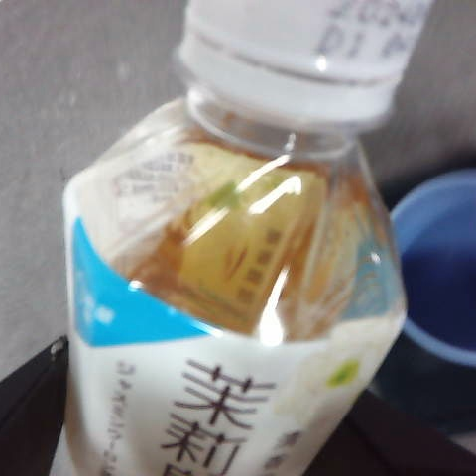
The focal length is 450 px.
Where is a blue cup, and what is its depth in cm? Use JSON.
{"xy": [439, 217], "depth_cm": 24.1}
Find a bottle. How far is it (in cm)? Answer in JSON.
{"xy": [237, 293], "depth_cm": 12.3}
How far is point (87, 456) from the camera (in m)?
0.078
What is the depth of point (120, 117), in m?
0.461
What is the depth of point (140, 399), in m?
0.063
